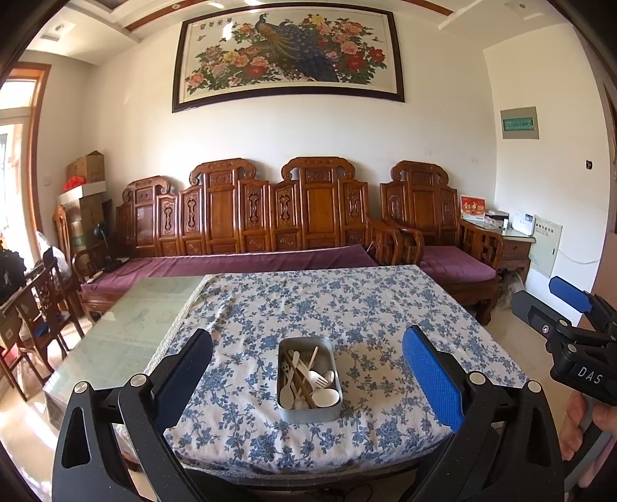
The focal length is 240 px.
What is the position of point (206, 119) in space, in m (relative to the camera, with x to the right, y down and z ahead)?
(-0.760, -1.074, 1.428)

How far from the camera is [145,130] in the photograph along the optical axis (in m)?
1.391

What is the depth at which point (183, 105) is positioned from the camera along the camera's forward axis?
1349mm

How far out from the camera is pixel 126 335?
58.2cm

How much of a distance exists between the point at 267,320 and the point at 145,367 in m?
0.393

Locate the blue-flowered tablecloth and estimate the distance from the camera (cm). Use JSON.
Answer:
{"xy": [347, 309], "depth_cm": 75.3}

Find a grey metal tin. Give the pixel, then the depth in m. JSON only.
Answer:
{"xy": [308, 413], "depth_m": 0.362}

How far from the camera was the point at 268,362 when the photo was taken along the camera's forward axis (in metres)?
0.536

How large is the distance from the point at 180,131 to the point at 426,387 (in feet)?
6.617

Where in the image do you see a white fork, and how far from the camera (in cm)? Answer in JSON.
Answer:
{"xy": [315, 380], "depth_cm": 45.0}

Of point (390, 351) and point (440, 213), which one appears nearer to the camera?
point (390, 351)

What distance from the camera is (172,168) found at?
153.5cm

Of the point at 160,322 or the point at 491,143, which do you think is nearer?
the point at 160,322

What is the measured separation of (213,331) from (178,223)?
1.288 m

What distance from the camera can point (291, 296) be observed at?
83.6 centimetres

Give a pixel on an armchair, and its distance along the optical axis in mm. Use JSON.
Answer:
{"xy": [443, 247], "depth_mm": 1597}

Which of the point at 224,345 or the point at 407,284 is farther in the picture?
the point at 407,284

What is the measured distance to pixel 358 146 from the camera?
1.564 meters

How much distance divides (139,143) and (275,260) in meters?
1.564

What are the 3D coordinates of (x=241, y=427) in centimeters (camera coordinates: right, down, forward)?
(-12.7, 31.5, 36.3)

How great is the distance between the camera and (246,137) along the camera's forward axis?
150.8 centimetres
